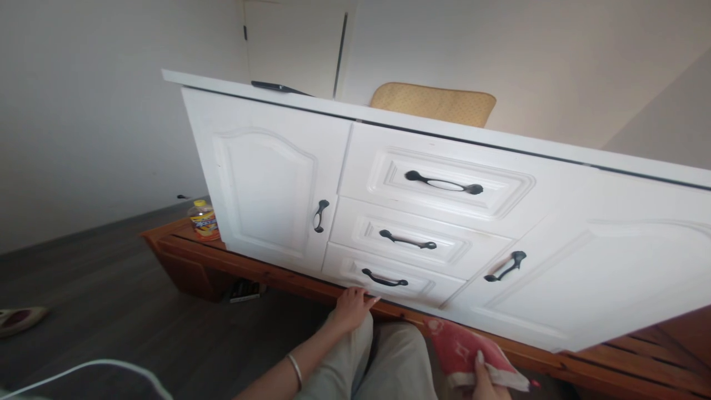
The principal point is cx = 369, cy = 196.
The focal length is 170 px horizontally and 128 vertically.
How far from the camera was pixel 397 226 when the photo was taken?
41.3 cm

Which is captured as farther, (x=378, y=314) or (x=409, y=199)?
(x=378, y=314)

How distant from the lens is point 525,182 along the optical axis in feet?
0.956

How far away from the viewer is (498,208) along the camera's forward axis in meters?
0.324

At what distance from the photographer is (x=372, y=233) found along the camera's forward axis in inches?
17.53

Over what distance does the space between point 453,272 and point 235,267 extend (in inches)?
30.88

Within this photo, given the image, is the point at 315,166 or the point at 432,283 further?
the point at 432,283

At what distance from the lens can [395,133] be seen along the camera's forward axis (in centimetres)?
29.8

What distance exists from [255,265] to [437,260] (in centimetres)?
66.6

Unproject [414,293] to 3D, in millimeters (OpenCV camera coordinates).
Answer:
(138, 396, 533)

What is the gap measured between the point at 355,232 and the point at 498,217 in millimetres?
322

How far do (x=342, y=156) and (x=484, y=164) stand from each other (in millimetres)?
260

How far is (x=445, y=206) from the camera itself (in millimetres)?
348

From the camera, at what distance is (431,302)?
0.539m

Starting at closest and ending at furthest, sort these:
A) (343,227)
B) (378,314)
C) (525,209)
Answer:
(525,209) < (343,227) < (378,314)

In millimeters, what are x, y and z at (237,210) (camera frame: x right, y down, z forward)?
(-413, 56, 535)

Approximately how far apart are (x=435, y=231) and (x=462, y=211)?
91 millimetres

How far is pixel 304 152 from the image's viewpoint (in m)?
0.373

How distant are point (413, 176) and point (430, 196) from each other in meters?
0.068

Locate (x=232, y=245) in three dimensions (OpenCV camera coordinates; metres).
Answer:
(-0.521, 0.242, 0.653)

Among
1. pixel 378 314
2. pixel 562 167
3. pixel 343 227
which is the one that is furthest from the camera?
pixel 378 314

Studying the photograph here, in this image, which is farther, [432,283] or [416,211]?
[432,283]

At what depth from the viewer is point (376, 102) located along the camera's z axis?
1.407m
